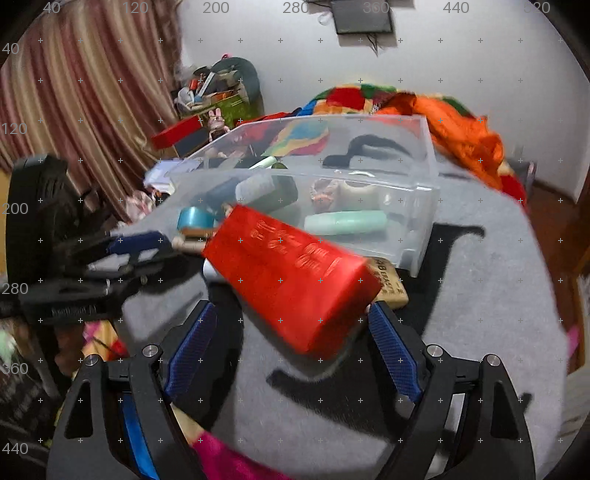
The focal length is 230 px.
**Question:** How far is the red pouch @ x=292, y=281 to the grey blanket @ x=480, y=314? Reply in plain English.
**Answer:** Roughly 13.7 cm.

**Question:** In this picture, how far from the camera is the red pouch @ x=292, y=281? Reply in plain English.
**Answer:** It's roughly 11.1 cm from the lens.

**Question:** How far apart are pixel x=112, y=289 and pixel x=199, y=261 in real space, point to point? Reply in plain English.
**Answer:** Just about 10.9 cm.

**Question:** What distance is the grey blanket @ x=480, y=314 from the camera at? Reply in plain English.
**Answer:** 11.4 cm, roughly.

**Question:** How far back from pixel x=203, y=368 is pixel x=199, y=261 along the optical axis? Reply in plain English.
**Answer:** It's 7.9 cm farther away.

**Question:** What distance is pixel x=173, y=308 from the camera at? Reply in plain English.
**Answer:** Somewhere near 16.9 cm.

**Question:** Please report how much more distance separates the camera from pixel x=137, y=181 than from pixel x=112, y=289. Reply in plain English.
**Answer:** The gap is 147.5 cm.

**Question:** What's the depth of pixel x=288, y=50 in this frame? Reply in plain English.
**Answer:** I'd estimate 130.6 cm.

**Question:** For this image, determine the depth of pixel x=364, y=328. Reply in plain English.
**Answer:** It's roughly 13.1 cm from the lens.

